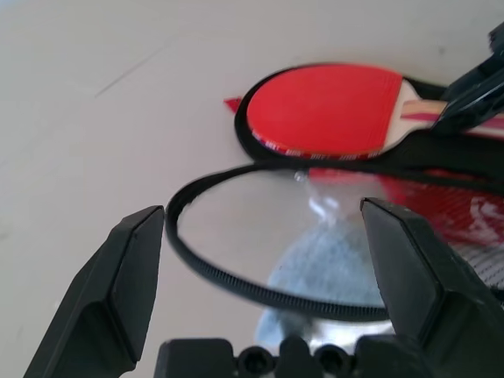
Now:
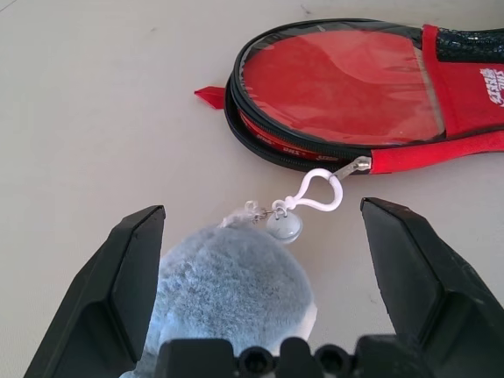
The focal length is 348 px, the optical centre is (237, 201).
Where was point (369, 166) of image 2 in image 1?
moved
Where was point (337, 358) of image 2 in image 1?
on the gripper
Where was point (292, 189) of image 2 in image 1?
hidden
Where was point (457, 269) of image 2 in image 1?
on the gripper
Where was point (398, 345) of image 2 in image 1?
on the gripper
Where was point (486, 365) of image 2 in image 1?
on the gripper
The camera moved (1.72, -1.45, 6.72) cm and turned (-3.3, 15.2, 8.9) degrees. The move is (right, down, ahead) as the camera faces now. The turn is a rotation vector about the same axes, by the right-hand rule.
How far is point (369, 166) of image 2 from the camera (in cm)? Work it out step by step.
Same point in image 1: it moved, so can't triangulate
Estimated depth ≈ 21.9 cm
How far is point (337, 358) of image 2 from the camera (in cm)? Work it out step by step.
Same point in image 1: it moves with the camera, so can't triangulate
Estimated depth ≈ 6.2 cm
